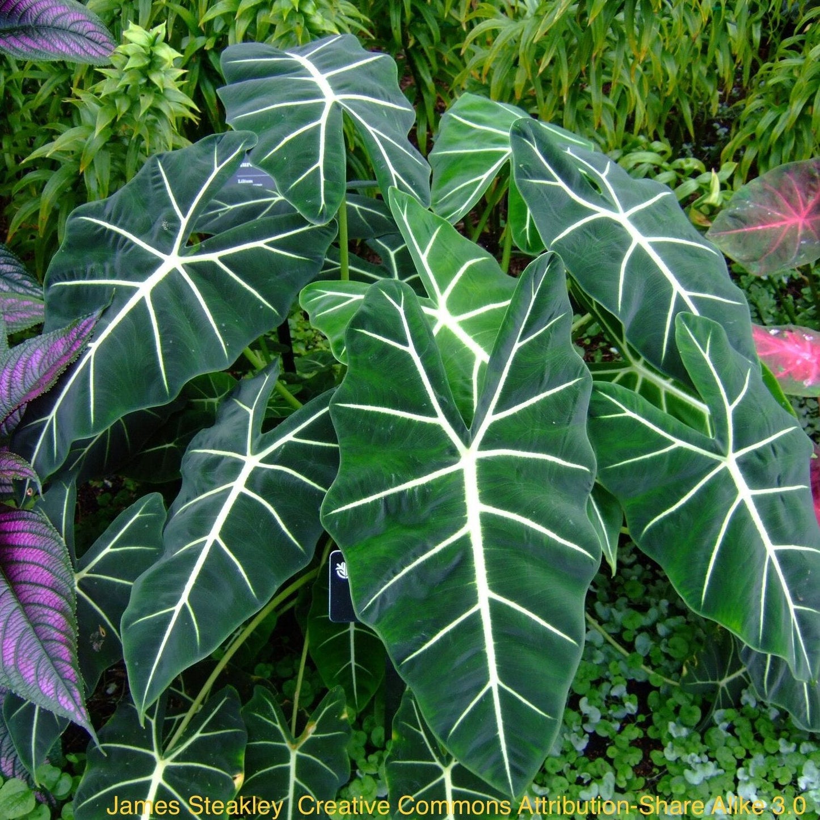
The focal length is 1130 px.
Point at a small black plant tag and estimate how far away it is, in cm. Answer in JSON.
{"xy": [339, 591], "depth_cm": 103.5}
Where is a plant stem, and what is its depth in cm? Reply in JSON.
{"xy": [235, 648], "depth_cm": 116.2}
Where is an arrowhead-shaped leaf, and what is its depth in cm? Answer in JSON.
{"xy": [470, 520], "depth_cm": 90.9}
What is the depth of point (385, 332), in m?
0.94
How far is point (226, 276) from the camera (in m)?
1.12
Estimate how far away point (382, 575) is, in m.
0.90
